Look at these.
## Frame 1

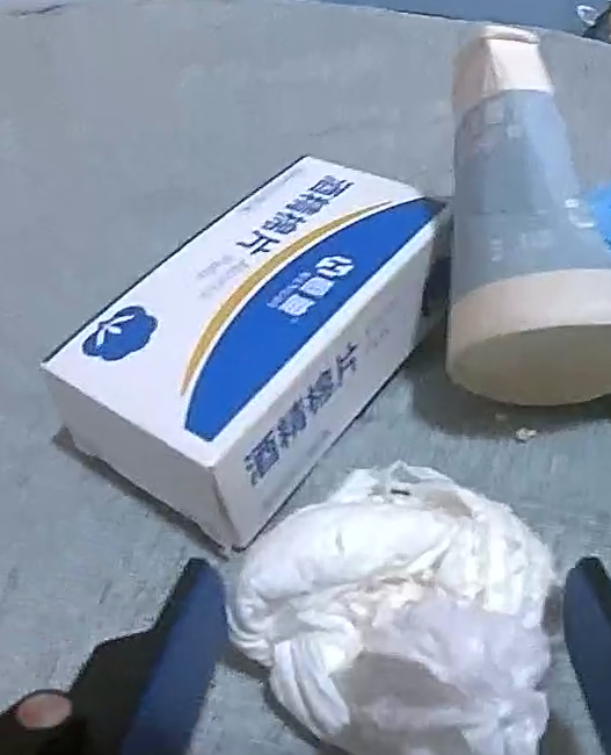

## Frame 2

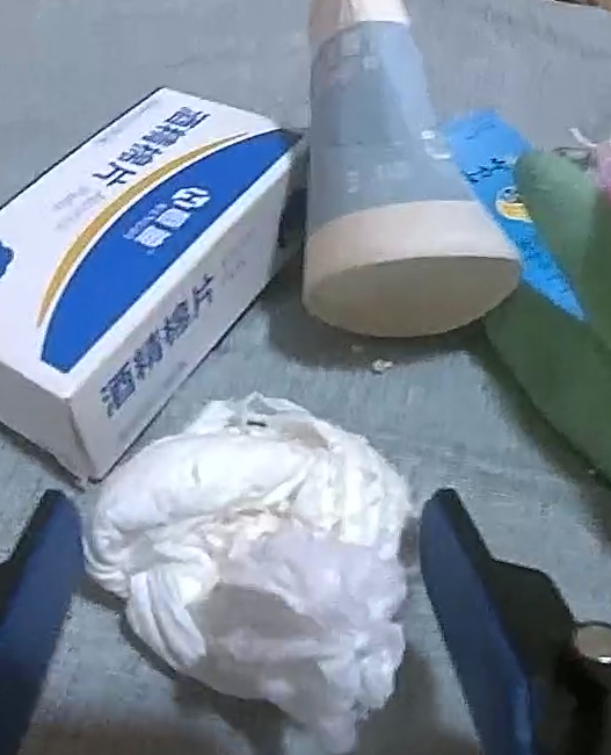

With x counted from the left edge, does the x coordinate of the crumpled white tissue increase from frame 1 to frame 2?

no

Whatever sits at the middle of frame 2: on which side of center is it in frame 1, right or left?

right

